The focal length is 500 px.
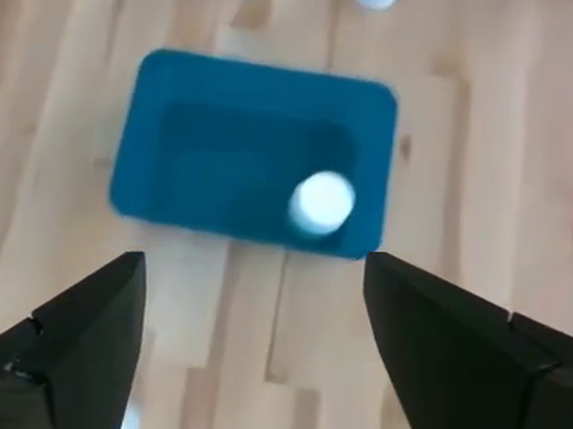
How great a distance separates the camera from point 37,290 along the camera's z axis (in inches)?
14.67

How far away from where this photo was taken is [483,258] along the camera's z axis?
411 millimetres

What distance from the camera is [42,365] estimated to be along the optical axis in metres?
0.06

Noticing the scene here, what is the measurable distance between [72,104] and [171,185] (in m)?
0.11

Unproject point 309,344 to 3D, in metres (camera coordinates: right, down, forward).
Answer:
(0.016, 0.098, 0.387)

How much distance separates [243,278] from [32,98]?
9.34 inches

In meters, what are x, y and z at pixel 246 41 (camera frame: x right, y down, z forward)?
(-0.035, -0.150, 0.426)

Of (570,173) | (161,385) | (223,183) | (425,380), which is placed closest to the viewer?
(425,380)

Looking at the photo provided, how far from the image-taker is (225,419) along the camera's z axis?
371 mm

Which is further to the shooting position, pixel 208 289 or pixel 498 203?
pixel 498 203

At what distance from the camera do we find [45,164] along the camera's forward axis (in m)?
0.39

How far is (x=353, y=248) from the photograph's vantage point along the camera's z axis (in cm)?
33.7

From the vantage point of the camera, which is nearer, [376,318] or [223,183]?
[376,318]

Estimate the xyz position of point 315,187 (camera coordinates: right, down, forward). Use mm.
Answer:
(18, -18, 334)

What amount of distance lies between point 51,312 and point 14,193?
0.37m

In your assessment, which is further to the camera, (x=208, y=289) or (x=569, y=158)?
(x=569, y=158)

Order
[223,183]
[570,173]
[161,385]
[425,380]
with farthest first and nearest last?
[570,173], [223,183], [161,385], [425,380]

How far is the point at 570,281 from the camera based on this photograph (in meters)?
0.41

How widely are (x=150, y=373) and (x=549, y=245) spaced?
0.33 m

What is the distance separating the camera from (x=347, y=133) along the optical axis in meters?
0.42

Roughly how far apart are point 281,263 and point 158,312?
103 mm

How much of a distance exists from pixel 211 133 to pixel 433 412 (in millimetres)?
347

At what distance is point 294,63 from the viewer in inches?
16.78
